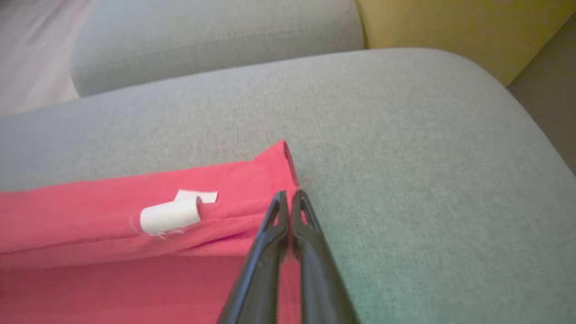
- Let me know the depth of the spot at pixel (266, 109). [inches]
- Close to 8.5 in.
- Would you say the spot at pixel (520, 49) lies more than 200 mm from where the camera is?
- Yes.
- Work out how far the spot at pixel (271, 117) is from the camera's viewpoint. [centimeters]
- It's roughly 21.1 cm from the lens.
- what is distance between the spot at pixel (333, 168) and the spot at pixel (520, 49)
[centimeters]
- Close to 45.0 cm.
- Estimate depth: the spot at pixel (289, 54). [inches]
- Looks like 14.4 in.
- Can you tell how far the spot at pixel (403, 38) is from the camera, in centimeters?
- Looks like 34.3 cm.
